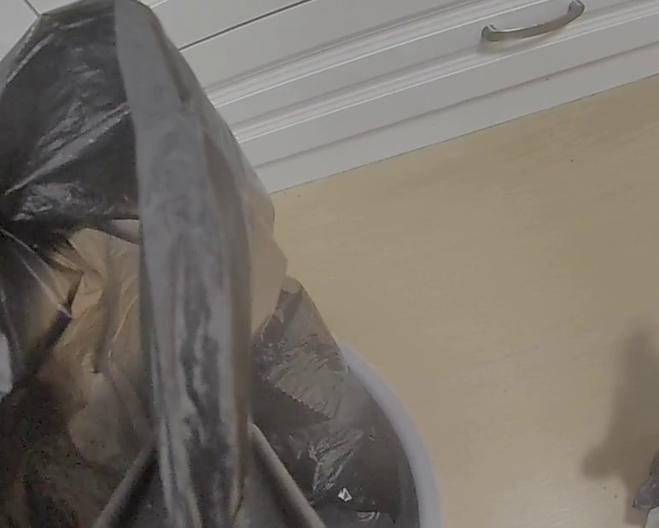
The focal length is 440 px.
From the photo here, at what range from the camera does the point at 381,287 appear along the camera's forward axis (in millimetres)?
493

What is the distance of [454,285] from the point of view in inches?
18.89

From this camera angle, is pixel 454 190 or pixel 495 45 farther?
pixel 454 190

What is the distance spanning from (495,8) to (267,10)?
20.8 centimetres

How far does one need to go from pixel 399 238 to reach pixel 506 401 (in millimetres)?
202

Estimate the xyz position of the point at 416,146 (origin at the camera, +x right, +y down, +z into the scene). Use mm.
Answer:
(108, -136, 529)

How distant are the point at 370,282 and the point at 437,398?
139 millimetres

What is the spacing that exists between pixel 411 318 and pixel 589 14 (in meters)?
0.354

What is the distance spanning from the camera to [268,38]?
332mm

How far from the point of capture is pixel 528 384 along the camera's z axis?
0.429 metres

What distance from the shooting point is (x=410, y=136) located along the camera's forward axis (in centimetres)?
50.5

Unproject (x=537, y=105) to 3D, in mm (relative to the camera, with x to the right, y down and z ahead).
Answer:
(258, -178, 510)

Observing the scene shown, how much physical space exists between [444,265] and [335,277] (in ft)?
0.386

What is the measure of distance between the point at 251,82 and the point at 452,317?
30.6cm

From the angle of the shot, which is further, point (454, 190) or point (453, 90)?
point (454, 190)

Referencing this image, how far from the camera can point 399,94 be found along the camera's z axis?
16.91 inches

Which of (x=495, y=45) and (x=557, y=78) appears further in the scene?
(x=557, y=78)

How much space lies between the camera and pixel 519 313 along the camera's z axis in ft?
1.495

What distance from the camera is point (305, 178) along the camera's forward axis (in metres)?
0.534

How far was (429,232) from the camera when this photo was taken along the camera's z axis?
1.657 ft

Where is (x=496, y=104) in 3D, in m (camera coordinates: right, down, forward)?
(0.197, -0.173, 0.490)
